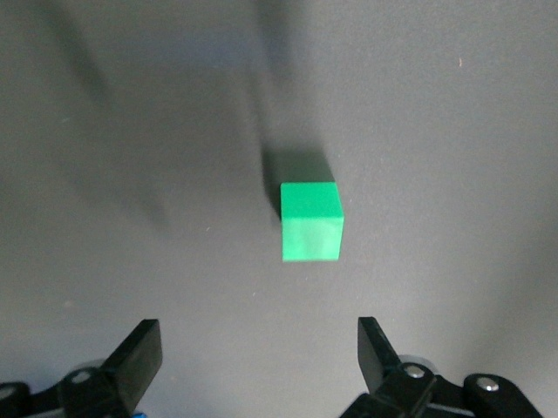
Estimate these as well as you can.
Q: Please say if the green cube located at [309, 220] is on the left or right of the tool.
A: Confirmed: right.
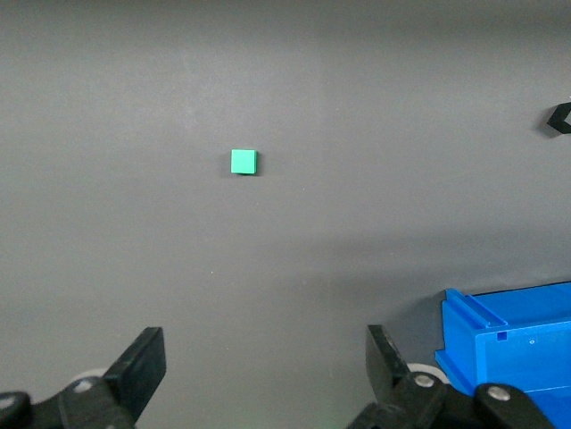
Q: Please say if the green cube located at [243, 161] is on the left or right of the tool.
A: Confirmed: left.
